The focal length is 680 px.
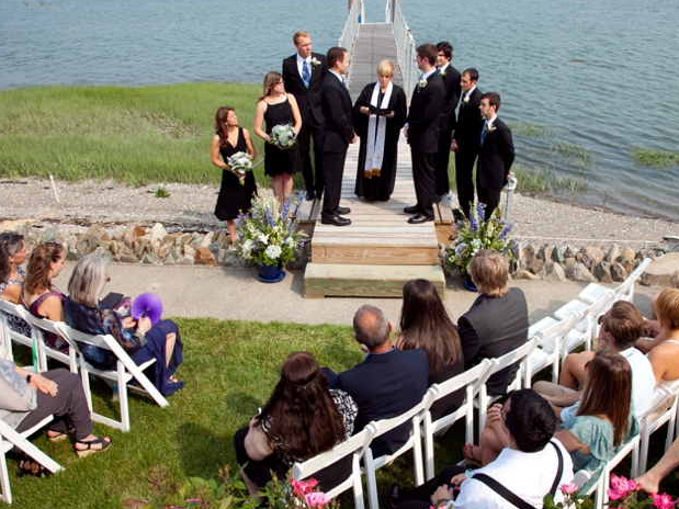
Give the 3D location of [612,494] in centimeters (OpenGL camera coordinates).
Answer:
(111, -97, -266)

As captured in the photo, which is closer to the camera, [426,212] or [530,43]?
[426,212]

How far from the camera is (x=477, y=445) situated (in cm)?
449

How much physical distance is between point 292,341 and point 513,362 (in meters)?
2.22

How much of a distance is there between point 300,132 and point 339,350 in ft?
11.7

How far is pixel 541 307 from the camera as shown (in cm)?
684

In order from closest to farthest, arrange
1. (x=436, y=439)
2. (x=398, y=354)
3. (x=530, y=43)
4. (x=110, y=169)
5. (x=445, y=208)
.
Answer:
(x=398, y=354), (x=436, y=439), (x=445, y=208), (x=110, y=169), (x=530, y=43)

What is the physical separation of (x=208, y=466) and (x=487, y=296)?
224 centimetres

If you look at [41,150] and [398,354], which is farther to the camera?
[41,150]

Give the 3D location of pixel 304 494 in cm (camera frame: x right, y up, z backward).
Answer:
(-14, -96, -269)

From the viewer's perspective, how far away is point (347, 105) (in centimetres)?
713

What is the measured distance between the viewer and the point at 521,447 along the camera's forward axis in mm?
3159

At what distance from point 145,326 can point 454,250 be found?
3.53m

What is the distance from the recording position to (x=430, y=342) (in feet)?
14.5

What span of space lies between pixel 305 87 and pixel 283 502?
6651 millimetres

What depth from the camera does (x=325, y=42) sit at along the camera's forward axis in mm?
35151

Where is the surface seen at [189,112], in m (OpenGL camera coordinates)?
(-4.38, 4.15, -20.34)

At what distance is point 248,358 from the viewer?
5.84 metres

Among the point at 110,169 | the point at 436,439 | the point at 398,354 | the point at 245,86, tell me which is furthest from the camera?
the point at 245,86

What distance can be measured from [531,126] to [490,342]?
52.7 ft

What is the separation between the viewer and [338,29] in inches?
1560

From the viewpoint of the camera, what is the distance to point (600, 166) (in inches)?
649

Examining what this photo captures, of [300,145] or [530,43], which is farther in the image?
[530,43]
